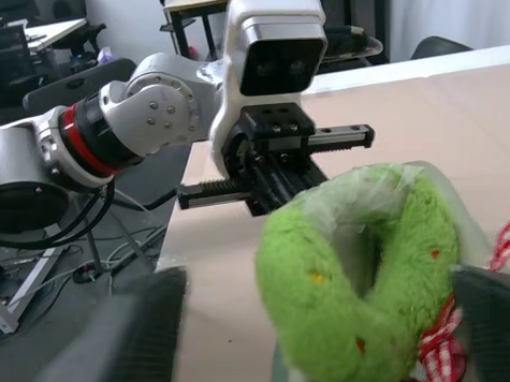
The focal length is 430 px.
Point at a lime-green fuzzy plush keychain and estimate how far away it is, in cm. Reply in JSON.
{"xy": [350, 337], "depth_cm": 10.6}
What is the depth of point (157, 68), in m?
0.286
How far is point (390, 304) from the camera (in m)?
0.116
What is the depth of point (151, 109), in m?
0.292
